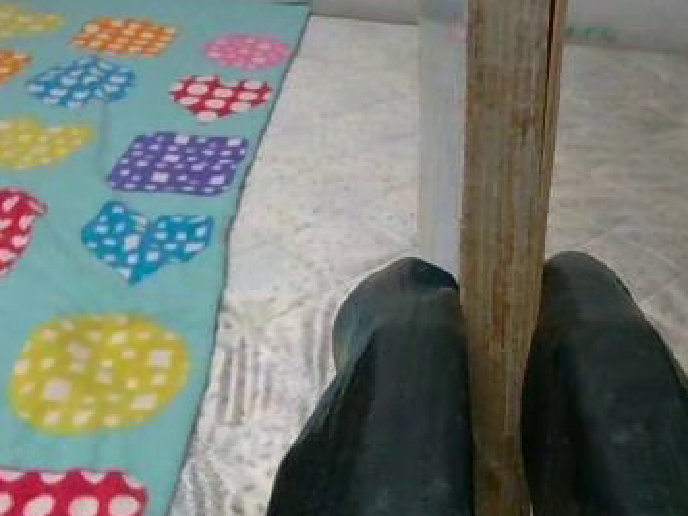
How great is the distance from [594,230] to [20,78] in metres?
0.74

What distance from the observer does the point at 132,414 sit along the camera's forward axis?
1.967 feet

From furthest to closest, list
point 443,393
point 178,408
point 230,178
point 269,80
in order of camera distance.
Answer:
point 269,80, point 230,178, point 178,408, point 443,393

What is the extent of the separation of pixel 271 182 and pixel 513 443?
0.81 m

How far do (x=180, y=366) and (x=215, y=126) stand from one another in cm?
41.6

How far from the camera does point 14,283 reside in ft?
2.35

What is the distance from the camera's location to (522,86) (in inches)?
2.94

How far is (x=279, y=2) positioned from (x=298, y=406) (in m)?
0.91

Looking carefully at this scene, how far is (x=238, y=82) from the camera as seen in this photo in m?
1.08

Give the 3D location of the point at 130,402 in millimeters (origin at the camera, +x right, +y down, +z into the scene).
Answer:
(-159, 109, 608)

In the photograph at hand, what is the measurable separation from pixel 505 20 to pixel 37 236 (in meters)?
0.76

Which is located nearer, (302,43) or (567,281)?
(567,281)

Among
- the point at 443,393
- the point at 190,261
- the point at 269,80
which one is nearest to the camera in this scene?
the point at 443,393

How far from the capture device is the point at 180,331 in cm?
67.7

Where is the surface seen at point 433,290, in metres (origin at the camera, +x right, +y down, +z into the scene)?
(0.010, 0.004, 0.083)

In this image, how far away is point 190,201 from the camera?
0.84 m

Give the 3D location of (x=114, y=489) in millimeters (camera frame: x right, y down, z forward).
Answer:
(-153, 156, 544)

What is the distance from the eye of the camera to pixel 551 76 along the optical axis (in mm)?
75

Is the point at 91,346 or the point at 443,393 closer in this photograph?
the point at 443,393

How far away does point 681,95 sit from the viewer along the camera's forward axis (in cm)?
116.6

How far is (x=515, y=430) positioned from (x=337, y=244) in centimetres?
71.0

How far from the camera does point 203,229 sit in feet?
2.63

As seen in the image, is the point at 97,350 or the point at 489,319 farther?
the point at 97,350
